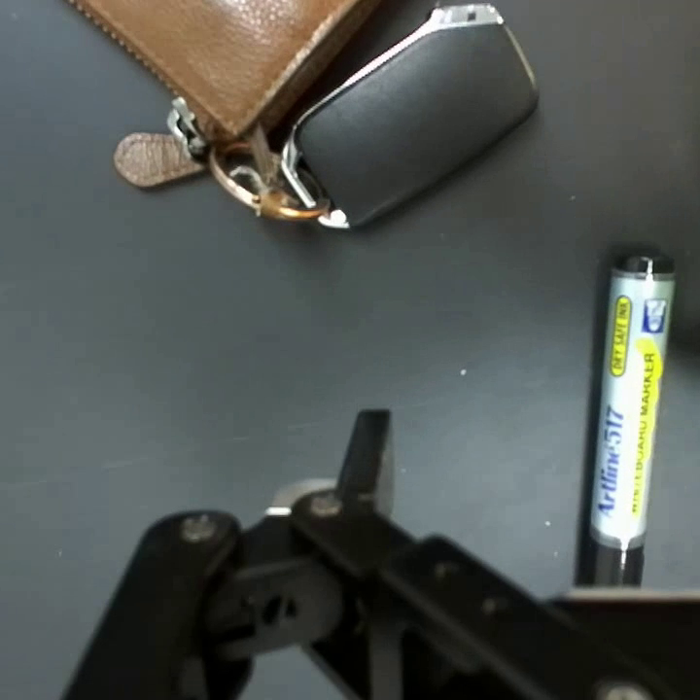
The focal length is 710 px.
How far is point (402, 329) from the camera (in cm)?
22.2
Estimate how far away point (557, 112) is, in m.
0.211
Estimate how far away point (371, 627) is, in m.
0.097
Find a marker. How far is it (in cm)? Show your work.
Location: (643, 275)
Opposite edges: (598, 417), (656, 422)
Size in pixels = √((656 - 598)² + (422 - 417)²) = 58 px
Actual size ≈ 1.7 cm
Distance from the camera = focal length × actual size / size in pixels = 710 × 1.7 / 58 = 20.8 cm
